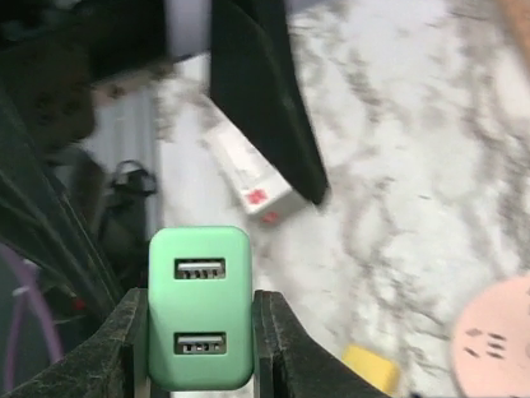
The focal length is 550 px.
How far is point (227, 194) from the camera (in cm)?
53.9
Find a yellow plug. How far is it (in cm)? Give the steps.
Position in the image: (373, 365)
Endpoints: (346, 350), (396, 382)
Size in pixels = sqrt((396 - 346)**2 + (382 - 350)**2) = 59 px
Real size ~ 4.0 cm
Depth = focal length * real size / size in pixels = 550 * 4.0 / 59 = 37.3 cm
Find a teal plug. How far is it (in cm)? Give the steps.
Position in the image: (200, 355)
Endpoints: (198, 227), (202, 389)
Size in pixels = sqrt((202 - 198)**2 + (389 - 227)**2) = 162 px
Real size ~ 3.9 cm
Depth = focal length * real size / size in pixels = 550 * 3.9 / 162 = 13.2 cm
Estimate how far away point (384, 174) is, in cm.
48.1
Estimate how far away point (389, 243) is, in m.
0.45
